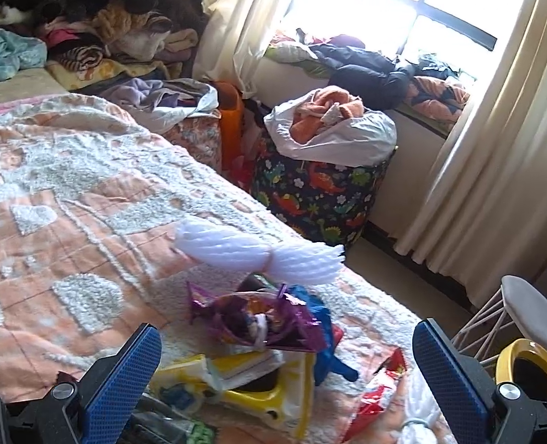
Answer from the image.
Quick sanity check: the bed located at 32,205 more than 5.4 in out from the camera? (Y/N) Y
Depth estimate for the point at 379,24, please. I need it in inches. 67.6 in
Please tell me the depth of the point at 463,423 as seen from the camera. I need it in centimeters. 5.9 cm
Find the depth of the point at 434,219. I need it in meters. 1.150 m
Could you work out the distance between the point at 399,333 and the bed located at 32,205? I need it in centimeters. 40.0 cm
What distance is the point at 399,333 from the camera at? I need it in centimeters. 28.2 cm
